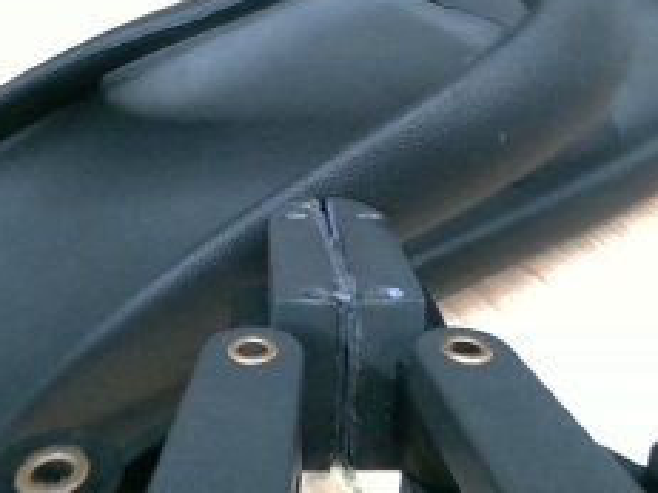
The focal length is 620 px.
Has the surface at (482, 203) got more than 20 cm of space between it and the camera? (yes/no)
No.
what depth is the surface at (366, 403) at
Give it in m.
0.082
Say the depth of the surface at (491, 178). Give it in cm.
10.6
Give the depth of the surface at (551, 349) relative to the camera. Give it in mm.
146
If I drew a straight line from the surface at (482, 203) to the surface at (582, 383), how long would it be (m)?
0.047
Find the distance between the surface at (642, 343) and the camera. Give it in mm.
146
